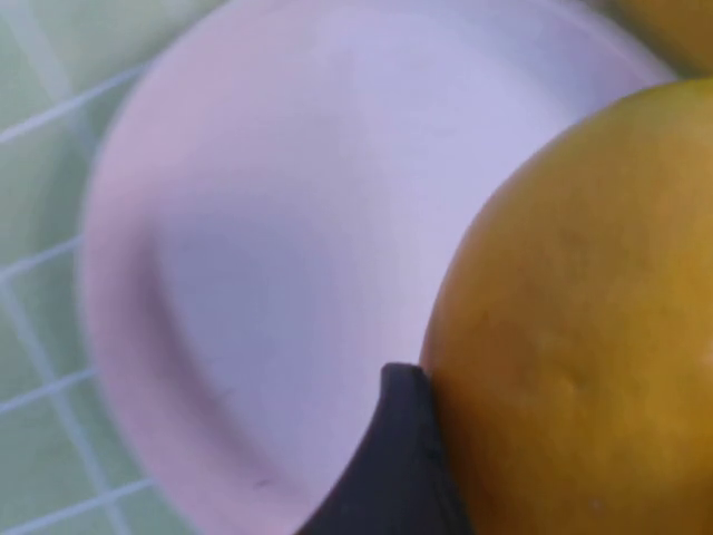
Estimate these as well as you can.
The distance between the lens and the spot at (221, 349) is 214 millimeters.
The distance between the lens and the spot at (404, 146) is 205 millimeters.
The distance between the lens and the spot at (461, 217) is 205 millimeters.
The distance between the lens and the spot at (531, 74) is 196 millimeters.
The distance between the lens and the spot at (582, 348) is 95 millimeters.
The distance between the lens and the spot at (580, 78) is 195 millimeters.
The picture puts the spot at (235, 354) at a depth of 213 millimeters.
The straight-line distance between the spot at (582, 348) and the spot at (235, 354) is 138 millimeters.
